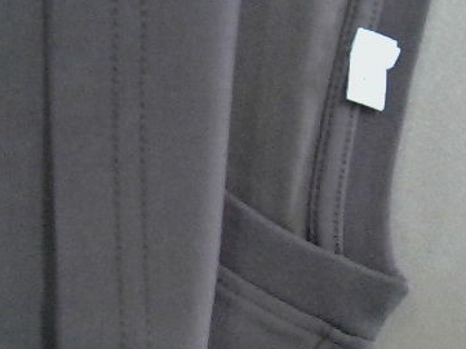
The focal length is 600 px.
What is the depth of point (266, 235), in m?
0.155
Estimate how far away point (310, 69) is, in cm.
15.4
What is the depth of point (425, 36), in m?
0.164
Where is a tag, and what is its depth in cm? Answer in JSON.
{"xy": [374, 52], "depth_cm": 15.6}
